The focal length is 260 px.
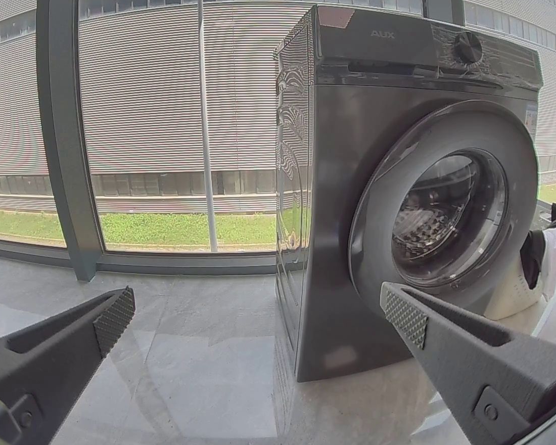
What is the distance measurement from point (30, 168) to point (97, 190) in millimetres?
378

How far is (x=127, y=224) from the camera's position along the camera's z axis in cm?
108.5

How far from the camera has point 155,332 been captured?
832 millimetres

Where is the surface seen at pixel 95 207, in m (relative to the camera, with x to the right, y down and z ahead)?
(-0.804, -0.031, 1.018)

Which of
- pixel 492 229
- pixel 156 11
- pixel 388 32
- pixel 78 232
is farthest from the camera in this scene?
pixel 78 232

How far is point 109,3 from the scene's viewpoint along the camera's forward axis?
66.1 centimetres

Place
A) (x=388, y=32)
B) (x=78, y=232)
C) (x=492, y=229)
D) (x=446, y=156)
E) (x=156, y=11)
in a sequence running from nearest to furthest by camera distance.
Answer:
(x=388, y=32)
(x=446, y=156)
(x=492, y=229)
(x=156, y=11)
(x=78, y=232)

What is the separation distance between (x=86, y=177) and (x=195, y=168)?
1.613ft

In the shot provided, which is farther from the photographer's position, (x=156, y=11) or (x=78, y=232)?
(x=78, y=232)

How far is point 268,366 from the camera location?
2.487 ft

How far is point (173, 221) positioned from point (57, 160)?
53.0 cm

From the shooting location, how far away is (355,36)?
0.33 meters

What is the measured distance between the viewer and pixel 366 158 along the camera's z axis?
16.93 inches

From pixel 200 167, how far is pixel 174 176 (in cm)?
11.9

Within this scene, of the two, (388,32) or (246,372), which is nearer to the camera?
(388,32)

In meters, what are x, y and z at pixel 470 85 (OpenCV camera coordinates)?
(0.376, -0.234, 0.395)

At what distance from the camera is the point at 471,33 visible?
1.168ft

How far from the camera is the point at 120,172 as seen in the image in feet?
3.20

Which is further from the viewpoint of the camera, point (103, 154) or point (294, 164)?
point (103, 154)

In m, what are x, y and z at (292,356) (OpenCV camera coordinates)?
(0.044, 0.378, 0.730)

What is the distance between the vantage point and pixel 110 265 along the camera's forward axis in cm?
107.2

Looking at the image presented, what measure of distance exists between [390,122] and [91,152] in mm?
1110

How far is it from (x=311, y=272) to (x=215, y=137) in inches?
26.72
